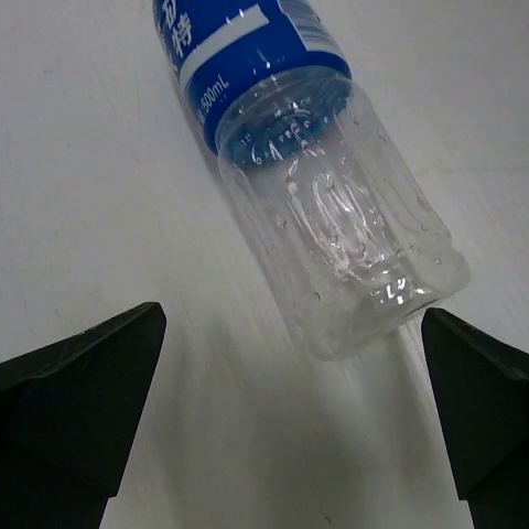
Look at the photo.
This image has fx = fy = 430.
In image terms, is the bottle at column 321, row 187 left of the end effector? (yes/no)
No
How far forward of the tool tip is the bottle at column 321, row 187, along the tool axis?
About 7.6 centimetres
